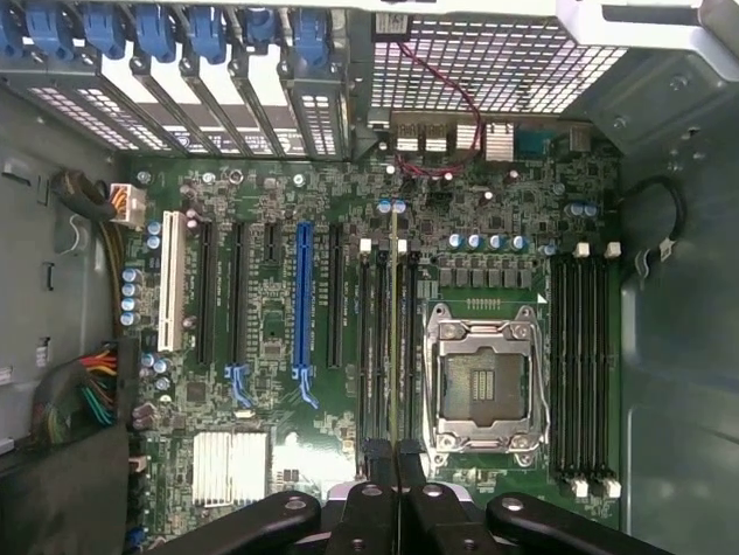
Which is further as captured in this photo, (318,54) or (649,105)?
(649,105)

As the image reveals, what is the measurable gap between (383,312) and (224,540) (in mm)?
219

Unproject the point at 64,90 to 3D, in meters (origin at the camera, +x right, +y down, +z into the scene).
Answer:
(-0.137, -0.084, 0.205)

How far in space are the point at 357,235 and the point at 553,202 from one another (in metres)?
0.131

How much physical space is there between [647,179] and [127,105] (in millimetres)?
287

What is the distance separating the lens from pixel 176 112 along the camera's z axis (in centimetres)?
23.1

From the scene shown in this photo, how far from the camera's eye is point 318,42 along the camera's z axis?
0.582ft

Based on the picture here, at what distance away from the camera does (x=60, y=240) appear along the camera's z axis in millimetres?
242

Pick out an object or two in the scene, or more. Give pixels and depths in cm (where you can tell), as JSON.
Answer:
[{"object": "CPU socket", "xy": [483, 383], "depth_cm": 29.1}, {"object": "ram", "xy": [394, 338]}]

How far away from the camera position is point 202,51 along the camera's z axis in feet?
0.605

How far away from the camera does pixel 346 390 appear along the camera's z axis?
0.291 metres

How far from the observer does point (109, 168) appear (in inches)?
11.26

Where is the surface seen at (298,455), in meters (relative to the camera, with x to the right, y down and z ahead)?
(-0.045, 0.112, 0.288)

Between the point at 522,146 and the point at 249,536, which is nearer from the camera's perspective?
the point at 249,536

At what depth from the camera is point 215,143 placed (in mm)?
273

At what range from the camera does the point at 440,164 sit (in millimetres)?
300

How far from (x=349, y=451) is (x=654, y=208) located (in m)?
0.235
